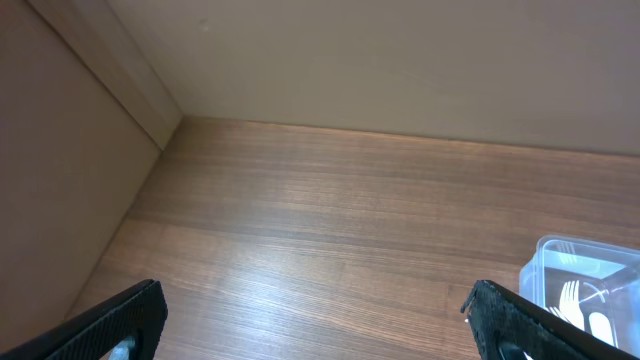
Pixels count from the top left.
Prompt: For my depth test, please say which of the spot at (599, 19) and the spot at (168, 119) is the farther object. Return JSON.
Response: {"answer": "spot at (168, 119)"}

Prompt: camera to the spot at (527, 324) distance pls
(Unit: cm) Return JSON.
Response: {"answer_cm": 7.0}

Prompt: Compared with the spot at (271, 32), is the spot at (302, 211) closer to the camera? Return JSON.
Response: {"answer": false}

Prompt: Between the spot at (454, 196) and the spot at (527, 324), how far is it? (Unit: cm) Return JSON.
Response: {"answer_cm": 53.6}

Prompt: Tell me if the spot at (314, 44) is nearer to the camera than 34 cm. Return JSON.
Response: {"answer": false}

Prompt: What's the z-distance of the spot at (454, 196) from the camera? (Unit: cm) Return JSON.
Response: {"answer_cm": 57.1}

